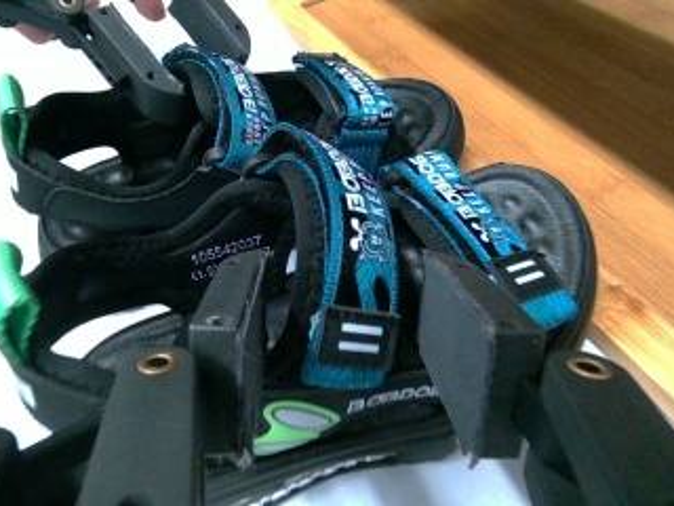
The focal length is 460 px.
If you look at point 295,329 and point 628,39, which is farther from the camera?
point 628,39

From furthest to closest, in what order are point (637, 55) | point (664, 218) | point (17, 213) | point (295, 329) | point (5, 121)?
point (637, 55) > point (17, 213) > point (664, 218) > point (5, 121) > point (295, 329)

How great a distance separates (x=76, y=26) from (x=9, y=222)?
0.418 ft

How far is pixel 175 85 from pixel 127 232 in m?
0.056

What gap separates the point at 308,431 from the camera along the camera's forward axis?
0.380ft

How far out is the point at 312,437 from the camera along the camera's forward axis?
4.69 inches

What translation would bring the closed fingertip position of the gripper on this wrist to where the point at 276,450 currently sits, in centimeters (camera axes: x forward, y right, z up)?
(1.0, -1.6, -4.7)

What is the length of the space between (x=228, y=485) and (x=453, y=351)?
0.082m

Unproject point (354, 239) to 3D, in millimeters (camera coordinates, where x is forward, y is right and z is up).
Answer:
(104, 4, 3)

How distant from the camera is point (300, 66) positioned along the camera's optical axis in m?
0.193

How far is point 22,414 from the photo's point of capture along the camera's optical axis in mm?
166

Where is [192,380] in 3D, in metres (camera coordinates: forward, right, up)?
(0.061, -0.020, -0.017)

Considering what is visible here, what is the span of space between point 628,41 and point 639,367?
20.8 cm

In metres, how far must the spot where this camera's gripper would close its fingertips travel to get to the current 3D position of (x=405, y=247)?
0.019

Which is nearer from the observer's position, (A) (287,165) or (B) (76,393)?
(B) (76,393)

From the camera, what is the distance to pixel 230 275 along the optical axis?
84mm

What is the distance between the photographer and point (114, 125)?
0.180 metres

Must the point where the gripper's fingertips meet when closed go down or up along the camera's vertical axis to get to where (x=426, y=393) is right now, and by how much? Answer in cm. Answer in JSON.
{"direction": "down", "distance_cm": 2.5}

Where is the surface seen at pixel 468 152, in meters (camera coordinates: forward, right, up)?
(0.226, 0.063, 0.048)

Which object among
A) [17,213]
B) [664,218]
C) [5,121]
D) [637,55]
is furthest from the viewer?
[637,55]

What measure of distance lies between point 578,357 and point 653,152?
194mm

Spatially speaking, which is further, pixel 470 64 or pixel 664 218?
pixel 470 64

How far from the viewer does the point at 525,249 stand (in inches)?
4.96

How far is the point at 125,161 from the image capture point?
19.5cm

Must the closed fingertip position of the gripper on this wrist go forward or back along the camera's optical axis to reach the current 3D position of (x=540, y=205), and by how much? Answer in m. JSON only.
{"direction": "forward", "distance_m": 0.052}

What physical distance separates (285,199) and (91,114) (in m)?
0.107

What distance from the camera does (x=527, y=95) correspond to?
9.91 inches
